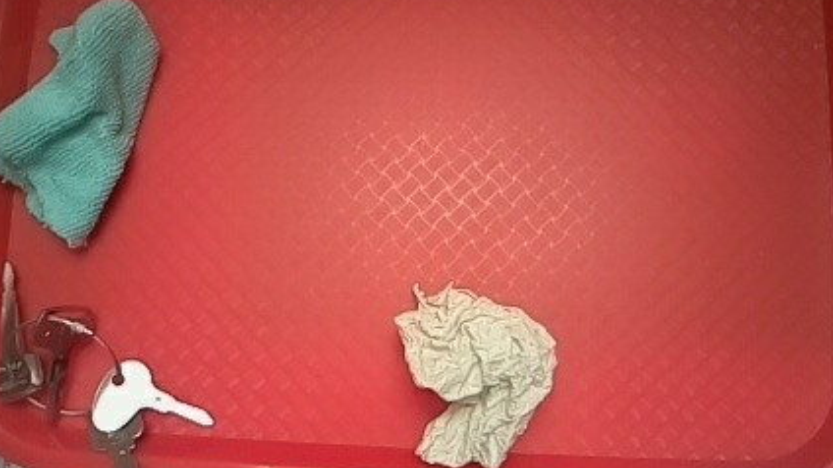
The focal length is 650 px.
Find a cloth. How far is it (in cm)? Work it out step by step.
Position in the image: (81, 115)
Edge pixels: (26, 196), (148, 27)
Apparent size = √((148 - 26)² + (196 - 27)²) = 208 px
Actual size ≈ 9.5 cm
Distance = focal length × actual size / apparent size = 650 × 9.5 / 208 = 29.7 cm
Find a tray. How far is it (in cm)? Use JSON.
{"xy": [684, 124], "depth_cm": 29.8}
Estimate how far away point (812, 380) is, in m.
0.287
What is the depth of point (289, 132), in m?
0.300
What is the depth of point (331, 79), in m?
0.302
